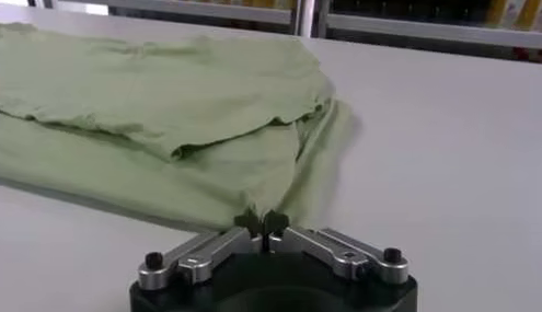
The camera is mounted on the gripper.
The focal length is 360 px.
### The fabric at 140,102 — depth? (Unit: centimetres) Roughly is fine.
Depth: 38 cm.

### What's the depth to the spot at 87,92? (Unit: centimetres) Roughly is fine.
The camera is 40 cm from the spot at 87,92.

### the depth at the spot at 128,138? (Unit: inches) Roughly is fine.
I'd say 13 in.

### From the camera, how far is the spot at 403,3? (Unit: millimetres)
Estimated at 1032 mm.

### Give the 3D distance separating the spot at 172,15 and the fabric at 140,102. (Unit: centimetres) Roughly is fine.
My estimate is 114 cm.

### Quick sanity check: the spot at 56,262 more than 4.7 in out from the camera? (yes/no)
yes

